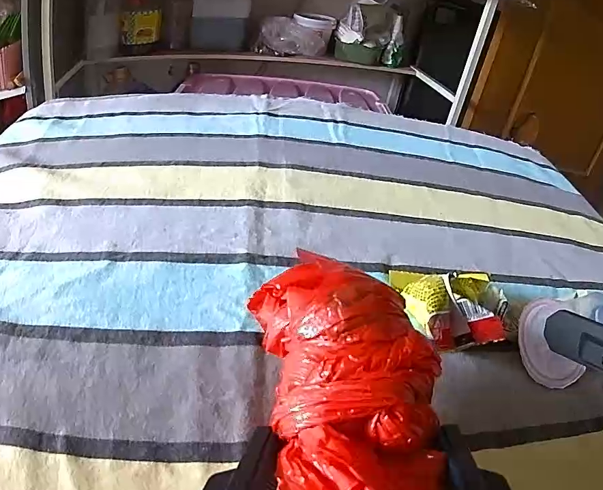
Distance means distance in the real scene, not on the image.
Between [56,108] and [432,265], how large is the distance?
0.39 m

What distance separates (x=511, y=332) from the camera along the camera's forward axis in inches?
7.06

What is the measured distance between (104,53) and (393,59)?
825 mm

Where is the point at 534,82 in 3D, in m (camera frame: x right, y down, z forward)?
(0.691, -0.542, 1.099)

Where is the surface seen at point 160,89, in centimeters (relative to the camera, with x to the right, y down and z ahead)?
(-42.2, -47.3, 114.7)

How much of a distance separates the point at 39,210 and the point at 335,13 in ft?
4.01

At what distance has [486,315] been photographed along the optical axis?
0.539ft

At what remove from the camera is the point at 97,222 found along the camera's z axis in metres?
0.22

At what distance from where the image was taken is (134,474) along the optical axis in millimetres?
118

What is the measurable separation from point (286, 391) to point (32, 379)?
11.4 centimetres

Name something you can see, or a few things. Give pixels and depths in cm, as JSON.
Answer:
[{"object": "striped tablecloth", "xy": [155, 213], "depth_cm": 23.5}, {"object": "knotted red plastic bag", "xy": [361, 404], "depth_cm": 9.2}]

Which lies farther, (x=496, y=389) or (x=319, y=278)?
(x=496, y=389)

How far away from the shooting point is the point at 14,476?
0.350ft

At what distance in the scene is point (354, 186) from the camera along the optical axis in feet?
0.94

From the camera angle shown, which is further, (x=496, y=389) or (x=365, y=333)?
(x=496, y=389)

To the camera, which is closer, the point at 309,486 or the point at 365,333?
the point at 309,486

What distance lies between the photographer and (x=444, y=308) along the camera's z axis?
169 millimetres

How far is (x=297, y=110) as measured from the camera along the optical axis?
0.39m
